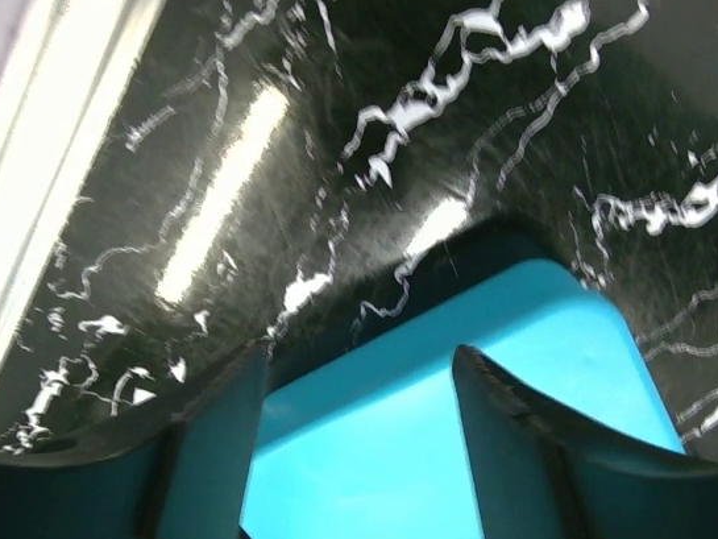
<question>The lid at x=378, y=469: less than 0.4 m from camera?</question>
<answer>Yes</answer>
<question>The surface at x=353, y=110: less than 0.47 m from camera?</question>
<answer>Yes</answer>
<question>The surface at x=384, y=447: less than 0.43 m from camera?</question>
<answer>Yes</answer>
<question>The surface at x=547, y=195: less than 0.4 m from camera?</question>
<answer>Yes</answer>
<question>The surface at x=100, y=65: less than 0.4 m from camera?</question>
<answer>Yes</answer>
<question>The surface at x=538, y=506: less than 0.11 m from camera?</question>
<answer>Yes</answer>
